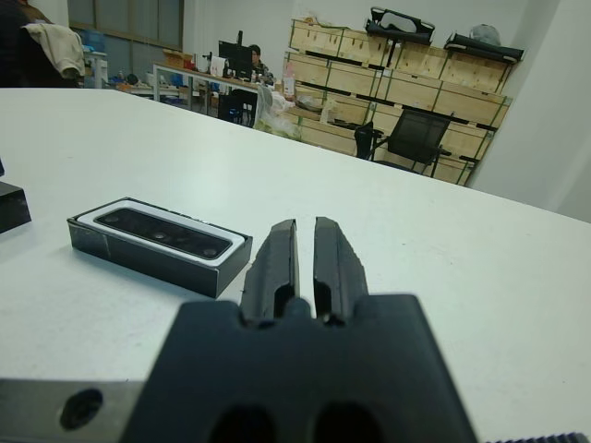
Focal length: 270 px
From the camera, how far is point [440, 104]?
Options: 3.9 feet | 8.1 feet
8.1 feet
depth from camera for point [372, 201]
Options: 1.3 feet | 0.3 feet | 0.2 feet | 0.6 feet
1.3 feet
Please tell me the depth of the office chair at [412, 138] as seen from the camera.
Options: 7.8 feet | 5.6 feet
7.8 feet
